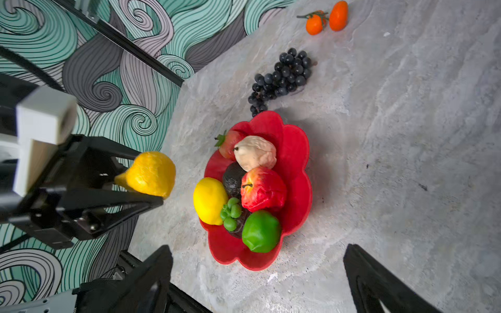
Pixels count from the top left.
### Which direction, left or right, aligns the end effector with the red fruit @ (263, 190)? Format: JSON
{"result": "right"}

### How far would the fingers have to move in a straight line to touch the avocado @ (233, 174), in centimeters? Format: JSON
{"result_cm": 23.4}

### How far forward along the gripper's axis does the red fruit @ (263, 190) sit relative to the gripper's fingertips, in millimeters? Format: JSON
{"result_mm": 146}

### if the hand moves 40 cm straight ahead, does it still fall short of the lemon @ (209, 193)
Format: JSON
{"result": false}

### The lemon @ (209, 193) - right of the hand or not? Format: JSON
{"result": false}

